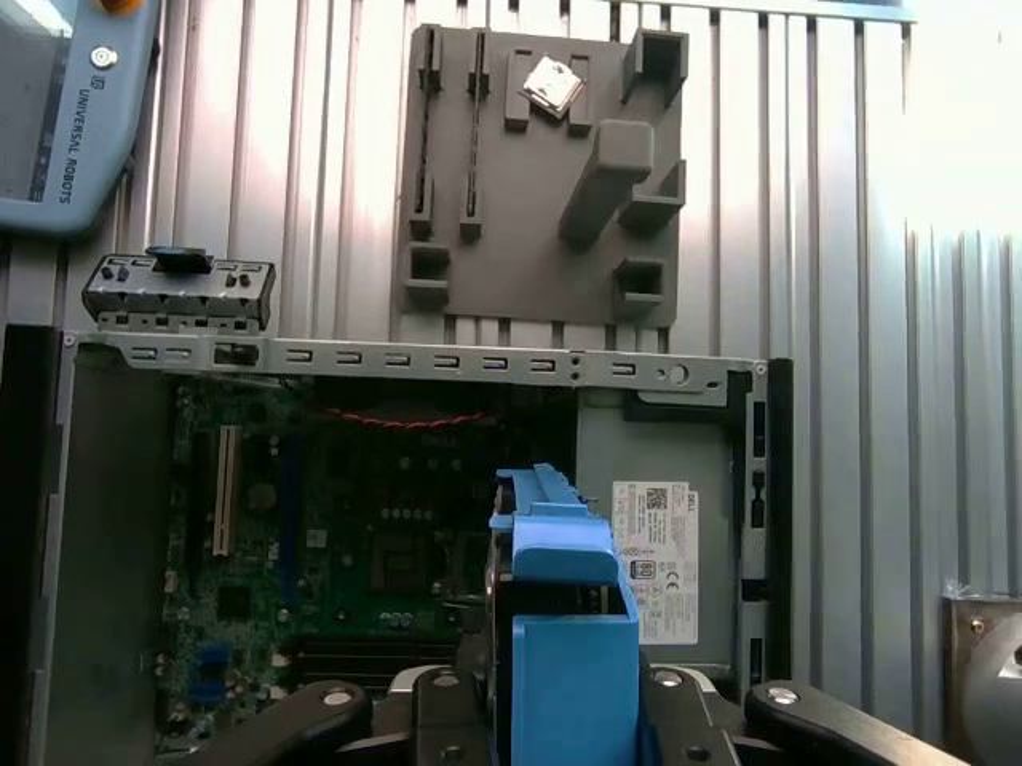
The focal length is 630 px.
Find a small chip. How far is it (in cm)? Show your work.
Location: (551, 86)
Opposite edges: (531, 72), (574, 99)
Apparent size = sqrt((574 - 531)^2 + (99 - 72)^2) = 51 px
True size ≈ 3.7 cm
Depth = focal length * true size / apparent size = 630 * 3.7 / 51 = 45.7 cm
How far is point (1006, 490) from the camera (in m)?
0.488
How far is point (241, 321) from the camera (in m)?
0.328
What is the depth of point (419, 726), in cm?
9.5
